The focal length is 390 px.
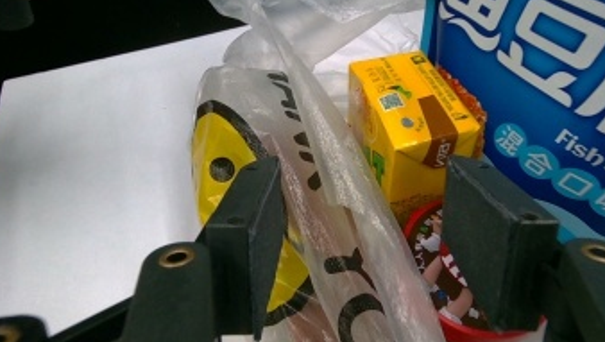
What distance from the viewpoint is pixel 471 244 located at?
8.5 cm

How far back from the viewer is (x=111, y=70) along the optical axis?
391mm

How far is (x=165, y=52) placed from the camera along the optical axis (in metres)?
0.405

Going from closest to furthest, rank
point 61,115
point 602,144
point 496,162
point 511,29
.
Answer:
point 602,144 < point 511,29 < point 496,162 < point 61,115

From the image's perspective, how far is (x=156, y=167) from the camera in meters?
0.307

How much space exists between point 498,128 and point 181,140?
0.243 metres

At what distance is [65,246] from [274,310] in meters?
0.175

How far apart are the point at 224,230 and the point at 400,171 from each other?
0.111 m

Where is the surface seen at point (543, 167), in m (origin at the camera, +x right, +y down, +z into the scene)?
(0.099, -0.001, 0.152)

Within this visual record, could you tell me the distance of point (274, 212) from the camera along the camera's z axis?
91mm

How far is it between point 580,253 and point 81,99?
399mm

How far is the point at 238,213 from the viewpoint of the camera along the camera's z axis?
75 millimetres

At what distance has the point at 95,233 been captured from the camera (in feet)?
0.896

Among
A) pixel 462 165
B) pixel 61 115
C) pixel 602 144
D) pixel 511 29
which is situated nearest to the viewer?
pixel 462 165

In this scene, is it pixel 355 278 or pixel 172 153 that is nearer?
pixel 355 278

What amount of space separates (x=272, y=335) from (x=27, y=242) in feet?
0.660

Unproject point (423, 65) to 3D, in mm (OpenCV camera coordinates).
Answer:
(60, -52, 187)

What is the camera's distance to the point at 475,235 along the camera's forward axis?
8.3cm

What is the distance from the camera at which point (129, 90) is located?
0.369 metres

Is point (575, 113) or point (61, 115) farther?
point (61, 115)

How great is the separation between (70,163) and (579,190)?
1.101 feet

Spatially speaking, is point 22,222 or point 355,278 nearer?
point 355,278

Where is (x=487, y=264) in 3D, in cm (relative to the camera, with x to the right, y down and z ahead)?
(3.8, 1.9, 7.8)
